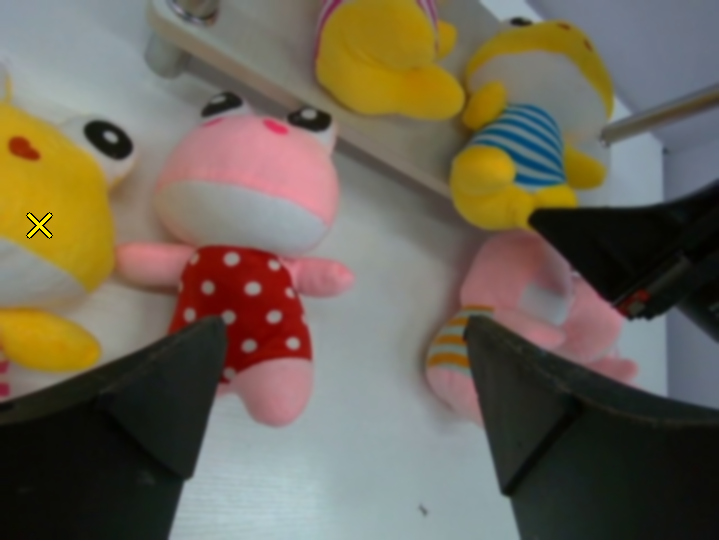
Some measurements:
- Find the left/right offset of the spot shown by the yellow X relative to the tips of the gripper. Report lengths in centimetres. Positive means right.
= -12.6
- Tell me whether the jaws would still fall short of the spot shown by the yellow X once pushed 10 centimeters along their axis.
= No
